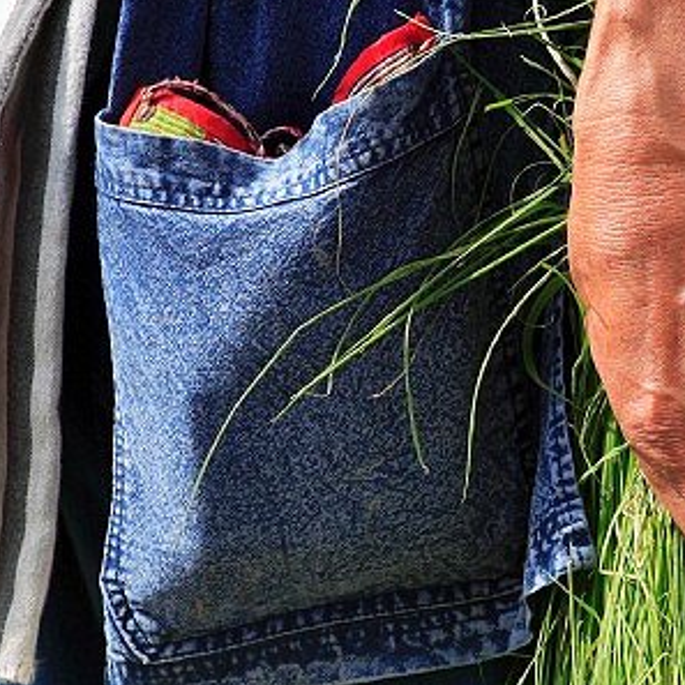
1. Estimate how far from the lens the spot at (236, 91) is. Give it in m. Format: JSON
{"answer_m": 1.33}
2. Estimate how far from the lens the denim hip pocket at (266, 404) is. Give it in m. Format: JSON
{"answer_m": 1.30}
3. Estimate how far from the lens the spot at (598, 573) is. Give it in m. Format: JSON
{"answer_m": 1.31}
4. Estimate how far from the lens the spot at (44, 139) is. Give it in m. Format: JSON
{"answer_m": 1.36}
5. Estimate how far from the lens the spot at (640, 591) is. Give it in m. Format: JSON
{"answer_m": 1.30}
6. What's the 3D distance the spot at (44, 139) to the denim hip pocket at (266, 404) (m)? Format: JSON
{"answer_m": 0.13}
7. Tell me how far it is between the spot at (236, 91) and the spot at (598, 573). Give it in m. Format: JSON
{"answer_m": 0.20}
